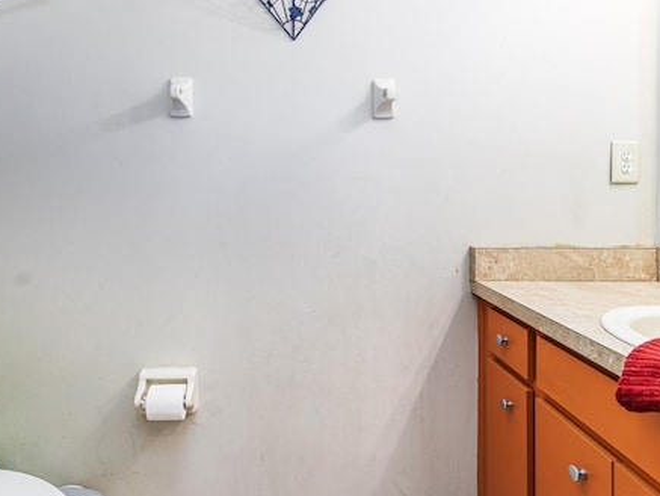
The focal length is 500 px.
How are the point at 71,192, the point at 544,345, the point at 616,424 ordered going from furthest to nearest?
1. the point at 71,192
2. the point at 544,345
3. the point at 616,424

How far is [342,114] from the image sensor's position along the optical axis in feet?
4.90

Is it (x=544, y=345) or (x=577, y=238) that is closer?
(x=544, y=345)

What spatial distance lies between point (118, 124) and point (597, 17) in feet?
4.74

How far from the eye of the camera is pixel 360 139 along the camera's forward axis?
1503 millimetres

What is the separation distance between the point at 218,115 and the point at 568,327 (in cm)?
105

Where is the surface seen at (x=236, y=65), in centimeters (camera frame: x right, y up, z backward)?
(-28, 54, -145)

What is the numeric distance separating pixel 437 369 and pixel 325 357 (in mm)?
343

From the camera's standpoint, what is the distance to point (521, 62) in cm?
154

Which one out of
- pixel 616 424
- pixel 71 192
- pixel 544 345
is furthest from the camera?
pixel 71 192

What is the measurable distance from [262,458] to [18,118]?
127 cm

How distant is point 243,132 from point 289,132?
135mm

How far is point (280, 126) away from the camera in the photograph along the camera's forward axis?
1.48 metres

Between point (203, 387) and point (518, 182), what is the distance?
1134 mm

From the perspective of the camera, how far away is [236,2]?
4.74 ft

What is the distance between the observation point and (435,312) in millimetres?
1569

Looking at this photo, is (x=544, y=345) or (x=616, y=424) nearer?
(x=616, y=424)

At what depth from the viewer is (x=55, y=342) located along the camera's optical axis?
1458mm

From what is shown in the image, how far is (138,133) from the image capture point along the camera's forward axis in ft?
4.73

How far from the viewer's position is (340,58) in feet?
4.87

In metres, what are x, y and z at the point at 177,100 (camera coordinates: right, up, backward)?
(-0.44, 0.43, -1.40)

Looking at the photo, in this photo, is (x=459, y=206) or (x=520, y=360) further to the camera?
(x=459, y=206)

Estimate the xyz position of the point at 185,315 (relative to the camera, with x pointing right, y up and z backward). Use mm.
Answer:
(-442, -204, -1490)
